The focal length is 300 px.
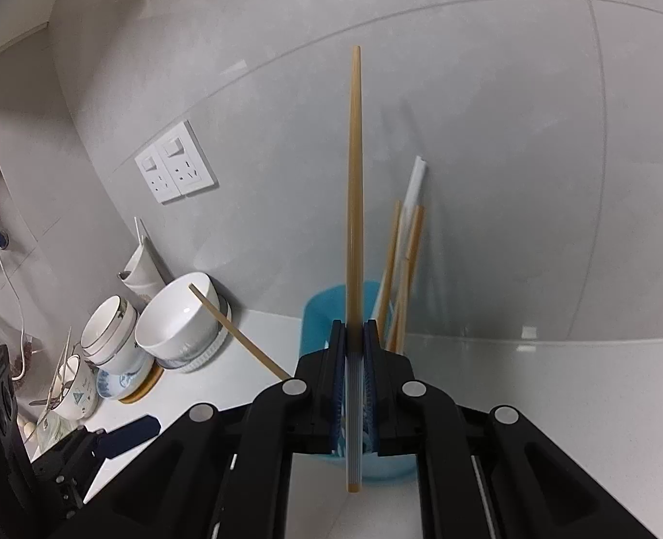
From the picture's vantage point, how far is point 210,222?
39.1 centimetres

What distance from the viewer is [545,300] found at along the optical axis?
0.235m

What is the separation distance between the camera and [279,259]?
0.375 meters

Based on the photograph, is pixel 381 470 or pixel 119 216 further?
pixel 119 216

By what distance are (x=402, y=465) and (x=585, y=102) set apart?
0.307 meters

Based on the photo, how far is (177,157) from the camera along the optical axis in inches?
12.50

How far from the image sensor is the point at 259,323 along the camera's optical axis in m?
0.487

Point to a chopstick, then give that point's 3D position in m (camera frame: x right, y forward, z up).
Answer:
(355, 212), at (0.011, 0.132, 0.025)

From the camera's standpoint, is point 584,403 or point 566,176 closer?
point 566,176

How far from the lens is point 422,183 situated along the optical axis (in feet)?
0.720

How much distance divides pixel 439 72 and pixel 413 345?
29.8 cm

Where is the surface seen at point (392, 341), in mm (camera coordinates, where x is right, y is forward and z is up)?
(44, 210, -53)

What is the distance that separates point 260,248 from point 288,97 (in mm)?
206

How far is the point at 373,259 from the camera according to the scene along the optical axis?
301 millimetres

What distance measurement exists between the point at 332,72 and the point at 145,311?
1.731ft

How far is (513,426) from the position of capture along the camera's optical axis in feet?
0.192

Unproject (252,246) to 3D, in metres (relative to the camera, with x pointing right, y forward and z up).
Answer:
(-0.104, 0.382, 0.030)
